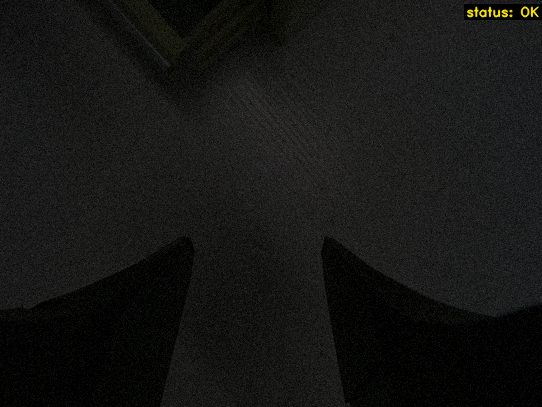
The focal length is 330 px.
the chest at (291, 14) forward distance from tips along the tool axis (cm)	14.9
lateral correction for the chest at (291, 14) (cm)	1.8 to the right
